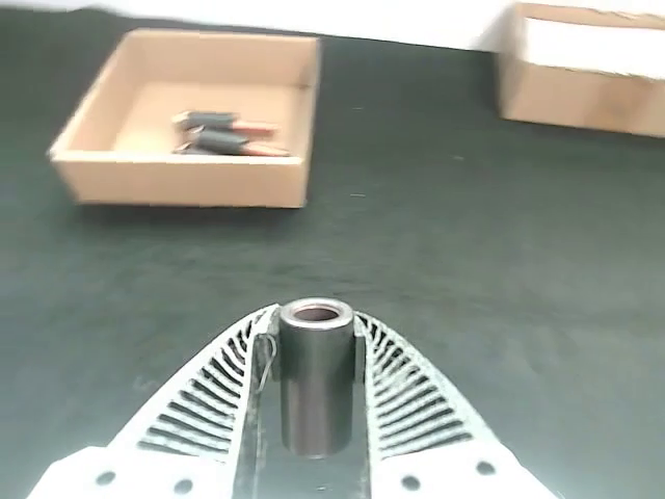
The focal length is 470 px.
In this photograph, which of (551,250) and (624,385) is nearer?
(624,385)

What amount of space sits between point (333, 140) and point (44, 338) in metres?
0.242

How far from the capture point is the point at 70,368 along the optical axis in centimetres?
26.0

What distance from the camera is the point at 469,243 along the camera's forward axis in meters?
0.312

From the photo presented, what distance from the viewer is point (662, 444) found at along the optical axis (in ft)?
0.756

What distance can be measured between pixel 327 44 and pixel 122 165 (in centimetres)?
27.4

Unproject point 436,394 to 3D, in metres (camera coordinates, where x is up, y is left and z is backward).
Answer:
(-0.031, -0.022, -0.095)

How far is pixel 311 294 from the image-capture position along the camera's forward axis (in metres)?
0.288

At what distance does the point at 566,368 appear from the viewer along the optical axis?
0.257 metres

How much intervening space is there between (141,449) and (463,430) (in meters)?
0.057

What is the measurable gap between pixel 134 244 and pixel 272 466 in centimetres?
17.3

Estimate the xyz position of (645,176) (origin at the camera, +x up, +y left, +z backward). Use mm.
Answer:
(49, -236, -351)

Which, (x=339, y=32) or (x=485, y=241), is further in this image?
(x=339, y=32)

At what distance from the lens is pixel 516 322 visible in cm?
27.5

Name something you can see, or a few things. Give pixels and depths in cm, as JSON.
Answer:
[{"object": "smooth dark hollow sleeve", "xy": [314, 390], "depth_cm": 12.1}]

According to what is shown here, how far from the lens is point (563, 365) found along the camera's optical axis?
10.17 inches

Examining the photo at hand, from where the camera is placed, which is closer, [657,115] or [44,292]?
[44,292]

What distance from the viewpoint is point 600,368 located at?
256mm
